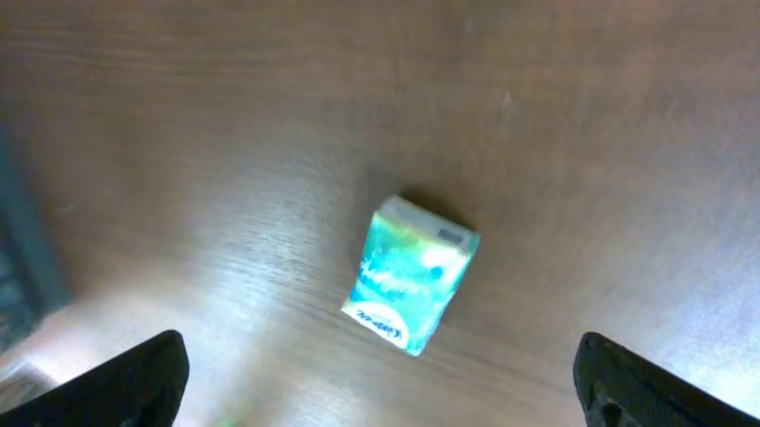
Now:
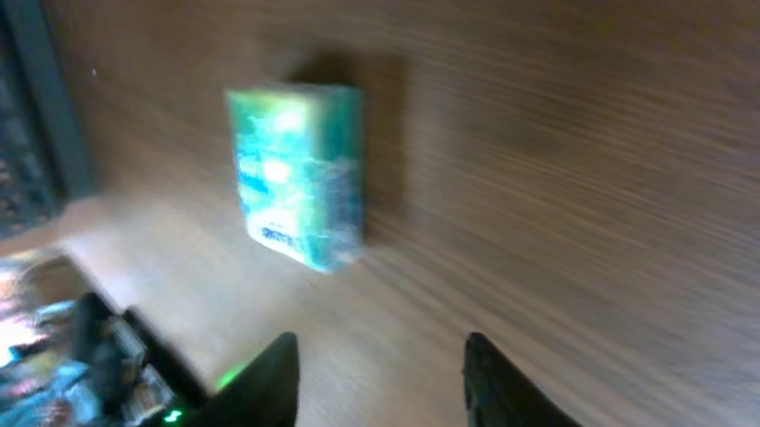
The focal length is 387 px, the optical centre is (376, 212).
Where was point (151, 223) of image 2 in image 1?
[130, 318]
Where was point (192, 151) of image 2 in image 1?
[170, 254]
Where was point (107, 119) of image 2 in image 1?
[81, 240]
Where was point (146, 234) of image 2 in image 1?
[125, 329]
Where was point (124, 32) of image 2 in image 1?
[100, 178]
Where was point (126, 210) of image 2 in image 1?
[102, 313]
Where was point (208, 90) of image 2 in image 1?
[180, 213]
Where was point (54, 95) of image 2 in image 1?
[26, 229]
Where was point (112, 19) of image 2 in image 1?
[88, 169]
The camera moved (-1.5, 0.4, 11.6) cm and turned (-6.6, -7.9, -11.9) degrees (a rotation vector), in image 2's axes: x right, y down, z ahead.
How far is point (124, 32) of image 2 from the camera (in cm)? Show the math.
In image 1: (100, 178)
Lens distortion: small
With the camera's turn undone = (100, 178) rotated by (6.6, 7.9, 11.9) degrees = (184, 89)
Parallax in x = 184 - 124 = 60 px
Pixels from centre = 184 - 376 = -192 px
Depth = (focal length × move right - pixels from centre × move ahead) / parallax = (387 × (-1.5) - (-192) × 11.6) / 60 = (-580.5 - (-2227.2)) / 60 = 1646.7 / 60 = 27.4 cm
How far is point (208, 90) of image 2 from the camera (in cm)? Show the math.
In image 1: (180, 213)
Lens distortion: small
With the camera's turn undone = (180, 213) rotated by (6.6, 7.9, 11.9) degrees = (249, 136)
Parallax in y = 136 - 90 = 46 px
Pixels from centre = 136 - 212 = -76 px
Depth = (focal length × move down - pixels from centre × move ahead) / parallax = (387 × 0.4 - (-76) × 11.6) / 46 = (154.8 - (-881.6)) / 46 = 1036.4 / 46 = 22.5 cm
